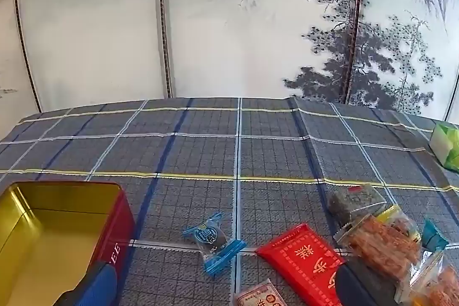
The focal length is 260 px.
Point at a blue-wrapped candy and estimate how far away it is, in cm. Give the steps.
Pixel: (217, 250)
Edge pixels: (203, 222), (229, 263)
Size in the image = sqrt((229 - 203)**2 + (263 - 222)**2) = 49 px
Actual size ~ 4.5 cm
Depth = focal length * actual size / size in the image = 260 * 4.5 / 49 = 23.9 cm
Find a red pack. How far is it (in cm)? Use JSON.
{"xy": [299, 254], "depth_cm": 22.4}
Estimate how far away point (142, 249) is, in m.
0.245
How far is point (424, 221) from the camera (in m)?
0.261
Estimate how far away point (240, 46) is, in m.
0.598
